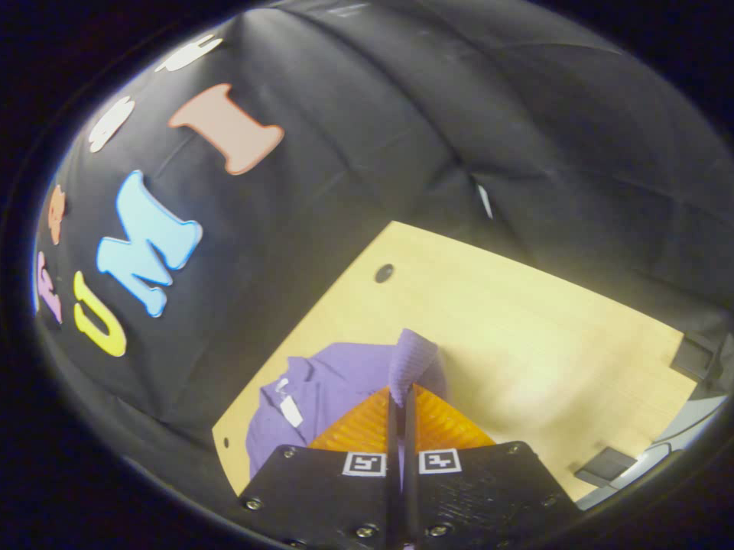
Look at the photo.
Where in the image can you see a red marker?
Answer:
There isn't a red marker in this view.
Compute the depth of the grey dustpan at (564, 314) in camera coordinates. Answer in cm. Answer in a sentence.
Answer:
This photo doesn't show any grey dustpan.
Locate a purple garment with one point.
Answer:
(325, 396)
